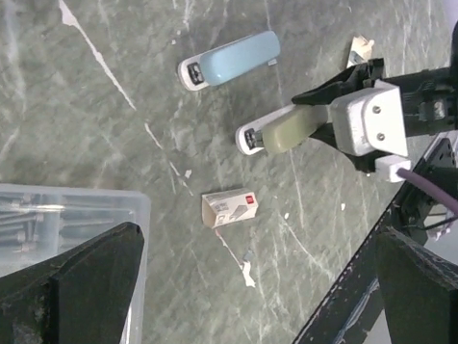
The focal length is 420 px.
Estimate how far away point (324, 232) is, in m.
0.540
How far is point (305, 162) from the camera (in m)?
0.508
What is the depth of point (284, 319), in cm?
49.7
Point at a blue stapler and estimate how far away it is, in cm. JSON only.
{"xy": [227, 61], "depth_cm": 36.2}
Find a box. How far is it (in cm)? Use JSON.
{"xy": [230, 205], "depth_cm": 40.8}
